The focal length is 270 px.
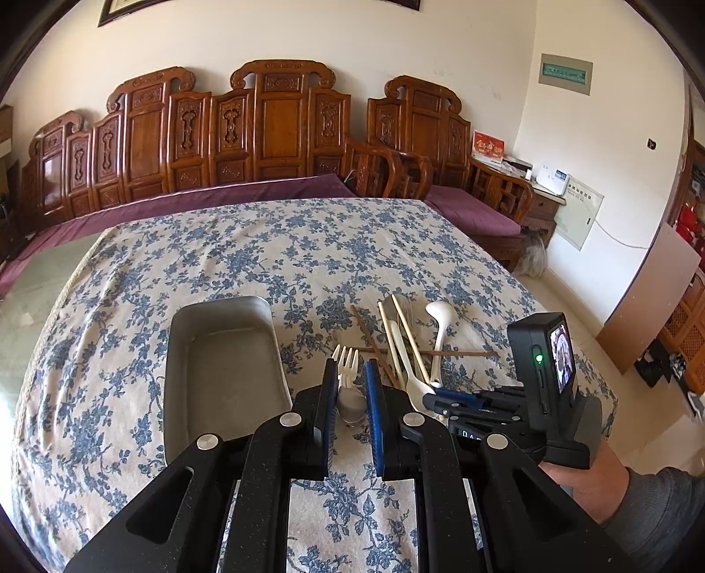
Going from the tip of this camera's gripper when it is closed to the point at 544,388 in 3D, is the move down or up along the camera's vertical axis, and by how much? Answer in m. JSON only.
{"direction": "down", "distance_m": 0.023}

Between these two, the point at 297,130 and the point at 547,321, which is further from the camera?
the point at 297,130

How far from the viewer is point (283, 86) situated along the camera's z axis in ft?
3.212

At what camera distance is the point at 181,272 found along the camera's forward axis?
412mm

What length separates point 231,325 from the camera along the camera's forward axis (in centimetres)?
31.9

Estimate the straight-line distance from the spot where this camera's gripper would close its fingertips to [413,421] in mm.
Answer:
55

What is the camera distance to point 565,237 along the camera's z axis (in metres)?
1.384

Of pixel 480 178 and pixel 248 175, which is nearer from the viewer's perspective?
pixel 248 175

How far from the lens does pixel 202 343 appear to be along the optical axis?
0.993ft

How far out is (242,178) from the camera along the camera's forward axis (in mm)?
1140

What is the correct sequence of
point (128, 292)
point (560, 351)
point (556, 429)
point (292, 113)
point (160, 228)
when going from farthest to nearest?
point (292, 113) > point (160, 228) > point (128, 292) > point (560, 351) > point (556, 429)

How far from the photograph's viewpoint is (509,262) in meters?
1.241

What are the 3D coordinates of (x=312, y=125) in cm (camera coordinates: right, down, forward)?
(-19.6, -85.5, 112.5)

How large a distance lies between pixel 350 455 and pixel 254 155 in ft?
4.265

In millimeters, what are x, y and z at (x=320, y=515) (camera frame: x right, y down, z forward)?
(-27, 190, 183)

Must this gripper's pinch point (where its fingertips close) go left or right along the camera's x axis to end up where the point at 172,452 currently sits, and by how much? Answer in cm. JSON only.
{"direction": "left", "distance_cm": 15.1}

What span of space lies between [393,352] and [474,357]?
0.121 metres

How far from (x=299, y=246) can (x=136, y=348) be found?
34.6 centimetres

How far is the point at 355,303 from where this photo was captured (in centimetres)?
40.4

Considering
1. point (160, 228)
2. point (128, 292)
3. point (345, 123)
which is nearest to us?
point (128, 292)

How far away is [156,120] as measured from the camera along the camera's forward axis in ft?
2.721

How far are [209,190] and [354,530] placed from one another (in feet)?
4.196

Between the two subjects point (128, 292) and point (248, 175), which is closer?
point (128, 292)

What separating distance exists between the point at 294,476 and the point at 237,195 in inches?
44.85

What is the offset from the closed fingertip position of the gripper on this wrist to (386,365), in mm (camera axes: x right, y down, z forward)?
(42, 45, 196)

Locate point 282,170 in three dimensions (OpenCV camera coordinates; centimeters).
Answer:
(-33.9, -63.1, 118.9)

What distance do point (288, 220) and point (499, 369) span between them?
0.524 meters
